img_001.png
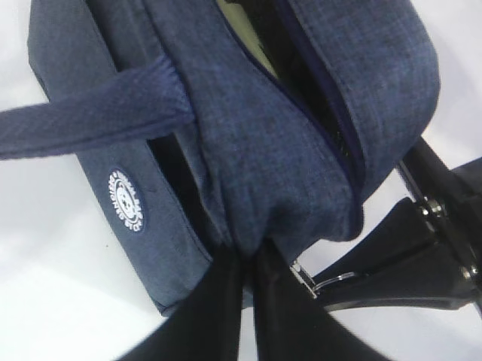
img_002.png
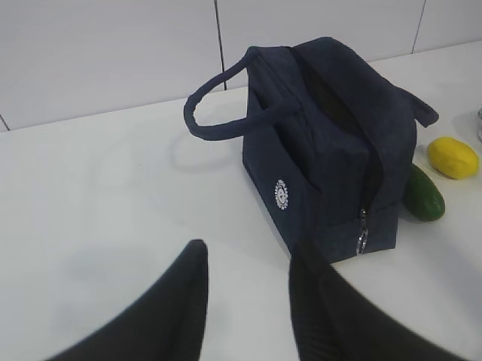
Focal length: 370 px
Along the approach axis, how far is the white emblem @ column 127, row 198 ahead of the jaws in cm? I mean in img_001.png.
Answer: 2.4cm
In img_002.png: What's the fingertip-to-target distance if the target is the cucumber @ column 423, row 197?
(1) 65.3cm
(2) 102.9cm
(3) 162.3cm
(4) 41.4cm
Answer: 4
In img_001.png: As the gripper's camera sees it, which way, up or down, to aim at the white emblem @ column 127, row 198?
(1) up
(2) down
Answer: 1
